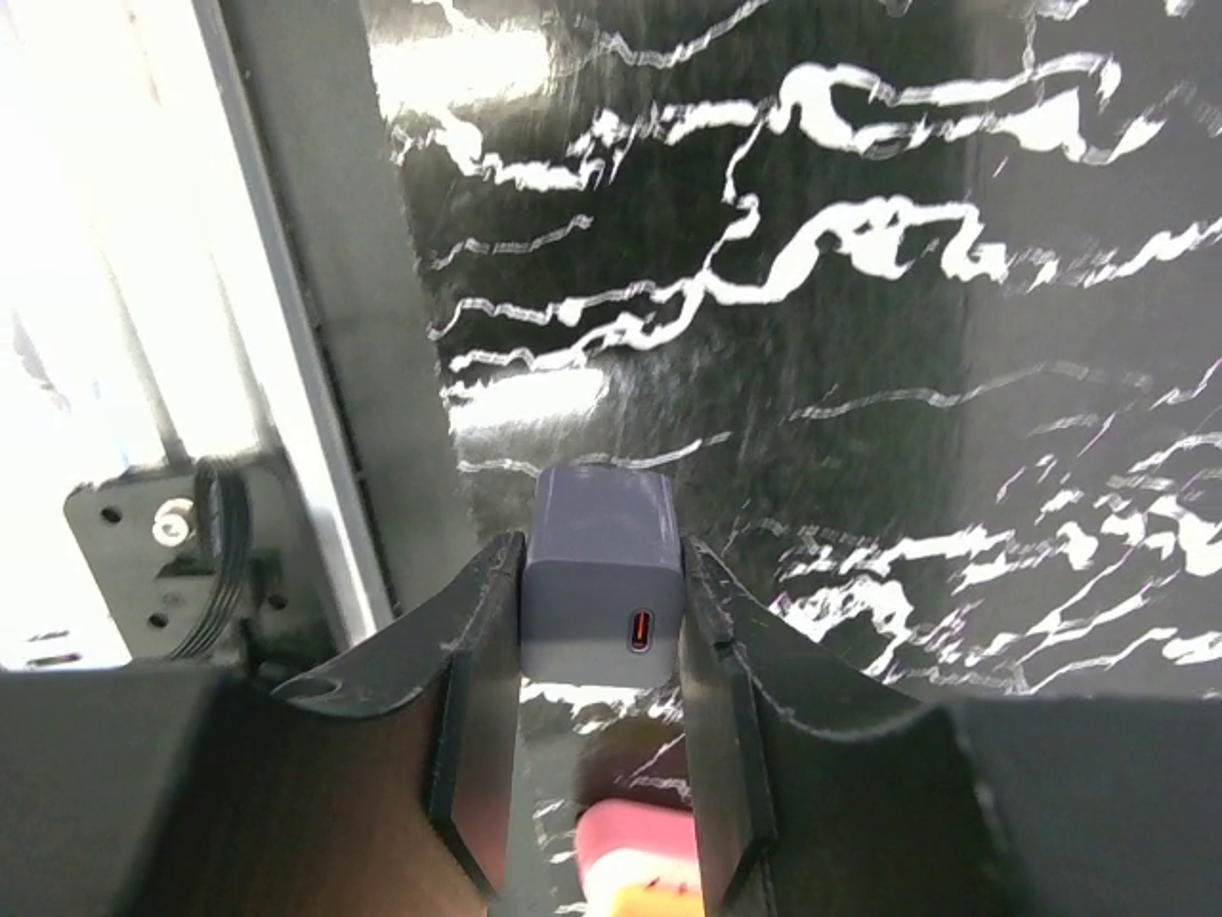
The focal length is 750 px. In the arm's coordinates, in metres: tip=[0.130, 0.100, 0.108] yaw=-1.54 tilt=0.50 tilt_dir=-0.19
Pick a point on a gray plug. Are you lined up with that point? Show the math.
Gray plug: pixel (604, 553)
Going straight down, the gripper lands at: (604, 562)
Gap right in the picture ≈ -0.003 m
Gap up in the picture ≈ 0.012 m
Picture right, in the arm's axes = (cos(yaw), sin(yaw)) = (cos(-1.54), sin(-1.54)) = (0.031, -1.000)
Picture up, in the arm's axes = (-sin(yaw), cos(yaw)) = (1.000, 0.031)
Move = gap right × picture right + gap up × picture up = -0.003 × (0.031, -1.000) + 0.012 × (1.000, 0.031) = (0.012, 0.003) m
New position = tip + move = (0.130, 0.100) + (0.012, 0.003) = (0.142, 0.103) m
Distance to move = √(0.012² + 0.003²) = 0.012 m
Lined up (within 0.02 m)? 0.012 < 0.02, so yes
